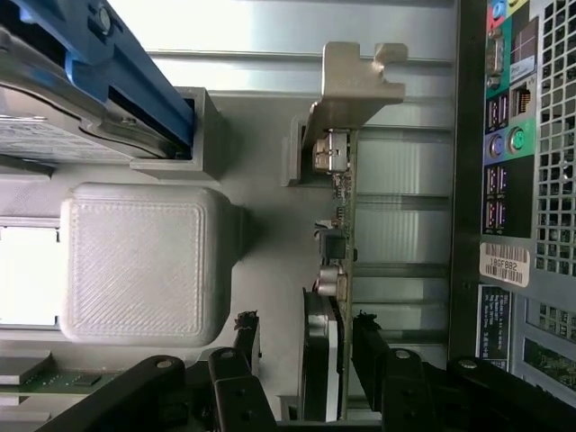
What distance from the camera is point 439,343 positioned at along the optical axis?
0.208m

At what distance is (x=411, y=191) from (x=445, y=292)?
0.063 m

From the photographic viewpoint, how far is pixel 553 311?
16.5cm

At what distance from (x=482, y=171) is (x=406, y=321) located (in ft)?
0.312

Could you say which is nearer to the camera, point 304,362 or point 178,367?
point 178,367

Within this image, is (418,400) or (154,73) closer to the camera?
(418,400)

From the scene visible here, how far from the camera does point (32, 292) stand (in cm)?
18.3

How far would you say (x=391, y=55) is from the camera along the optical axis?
7.8 centimetres

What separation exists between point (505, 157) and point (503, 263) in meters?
0.051

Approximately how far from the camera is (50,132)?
0.362 ft

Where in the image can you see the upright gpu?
[341, 226]

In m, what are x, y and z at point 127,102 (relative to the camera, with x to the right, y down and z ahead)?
(-0.044, -0.033, 0.097)

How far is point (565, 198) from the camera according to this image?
0.445 feet

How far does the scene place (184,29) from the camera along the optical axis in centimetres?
20.3

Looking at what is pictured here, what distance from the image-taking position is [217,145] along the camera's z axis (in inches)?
7.24

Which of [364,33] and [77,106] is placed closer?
[77,106]

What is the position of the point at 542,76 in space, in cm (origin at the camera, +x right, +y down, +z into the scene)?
(10.8, -6.1, 14.8)
